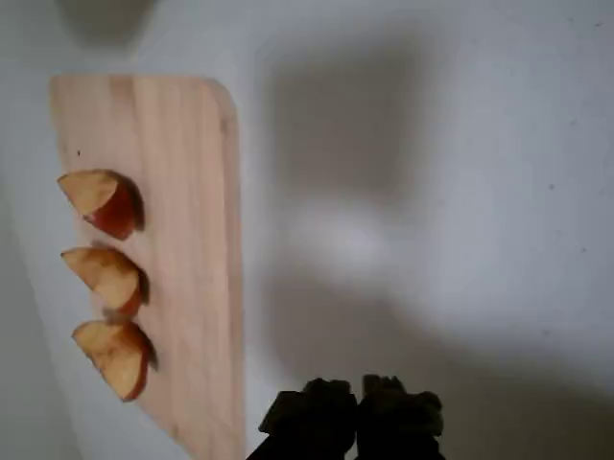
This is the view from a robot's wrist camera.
Tell which is farther away: the board near (183, 144) or point (548, 124).
=> The board near (183, 144).
Of the two, point (408, 170) and point (166, 124), which one is farther back?
=> Point (166, 124).
Point (315, 86) or point (59, 25): which one is farther away from the camera?
=> Point (59, 25).
Which one's nearer, point (608, 192) or point (200, 192)?
=> Point (608, 192).
How far from the board near (183, 144) is point (315, 86)? A rough figure will do. Write numbers in words.
=> Two inches.
Estimate the distance that separates point (408, 170) and point (548, 124). A rough figure will do. Write numbers in words.
=> One inch.
